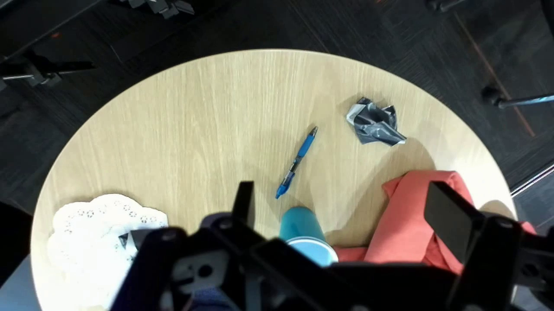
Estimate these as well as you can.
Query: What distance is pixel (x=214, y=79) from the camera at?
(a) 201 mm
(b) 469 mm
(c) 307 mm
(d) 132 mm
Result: (b) 469 mm
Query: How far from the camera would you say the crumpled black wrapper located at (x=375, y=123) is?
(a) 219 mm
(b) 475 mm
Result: (b) 475 mm
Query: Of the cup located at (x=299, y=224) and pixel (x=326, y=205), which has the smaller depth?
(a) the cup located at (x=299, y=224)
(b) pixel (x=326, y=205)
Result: (a) the cup located at (x=299, y=224)
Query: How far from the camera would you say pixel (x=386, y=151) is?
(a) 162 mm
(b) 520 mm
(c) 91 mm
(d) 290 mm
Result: (b) 520 mm
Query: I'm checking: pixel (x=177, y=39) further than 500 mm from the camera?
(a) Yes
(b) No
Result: (a) Yes
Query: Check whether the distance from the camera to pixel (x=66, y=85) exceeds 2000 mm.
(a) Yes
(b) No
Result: (b) No
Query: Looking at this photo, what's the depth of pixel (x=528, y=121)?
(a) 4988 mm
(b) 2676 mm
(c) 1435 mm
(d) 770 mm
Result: (c) 1435 mm
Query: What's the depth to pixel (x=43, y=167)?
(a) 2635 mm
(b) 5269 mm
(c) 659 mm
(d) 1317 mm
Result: (d) 1317 mm
